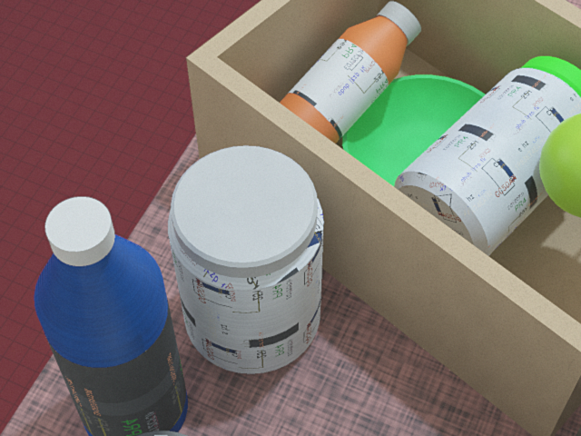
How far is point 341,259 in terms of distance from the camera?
0.698 meters

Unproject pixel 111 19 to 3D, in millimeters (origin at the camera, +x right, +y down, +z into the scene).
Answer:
(-322, -356, 1951)

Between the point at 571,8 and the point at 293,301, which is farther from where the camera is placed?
the point at 571,8

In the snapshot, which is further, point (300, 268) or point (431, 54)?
point (431, 54)

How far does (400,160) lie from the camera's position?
0.769m

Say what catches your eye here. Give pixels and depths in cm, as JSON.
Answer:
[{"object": "jar", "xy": [248, 257], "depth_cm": 58.0}]

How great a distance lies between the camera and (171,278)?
725 mm

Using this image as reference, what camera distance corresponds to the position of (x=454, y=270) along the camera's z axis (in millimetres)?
602

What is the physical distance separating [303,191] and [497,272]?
0.376 feet

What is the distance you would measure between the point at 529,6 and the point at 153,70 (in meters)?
1.248

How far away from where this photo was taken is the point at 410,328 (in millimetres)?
690

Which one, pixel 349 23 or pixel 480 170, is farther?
pixel 349 23

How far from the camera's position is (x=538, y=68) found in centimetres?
69.4

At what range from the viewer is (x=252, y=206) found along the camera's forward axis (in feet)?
1.961

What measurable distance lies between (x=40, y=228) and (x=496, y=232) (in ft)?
3.865

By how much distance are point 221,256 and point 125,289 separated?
6.9 cm

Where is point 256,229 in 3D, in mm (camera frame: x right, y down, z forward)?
(-18, 6, 590)

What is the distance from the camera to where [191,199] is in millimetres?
601
